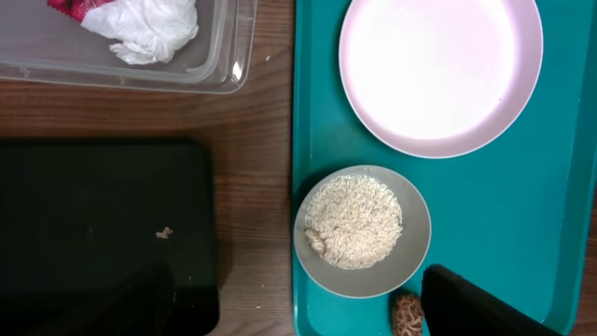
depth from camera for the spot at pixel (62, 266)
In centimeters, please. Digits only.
29.8
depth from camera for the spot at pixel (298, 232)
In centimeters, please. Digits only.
28.8
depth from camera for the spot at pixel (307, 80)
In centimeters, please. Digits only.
28.3
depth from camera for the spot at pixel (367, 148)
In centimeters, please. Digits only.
29.8
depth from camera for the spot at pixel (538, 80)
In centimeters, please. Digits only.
29.8
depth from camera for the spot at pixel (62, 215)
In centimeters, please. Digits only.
29.0
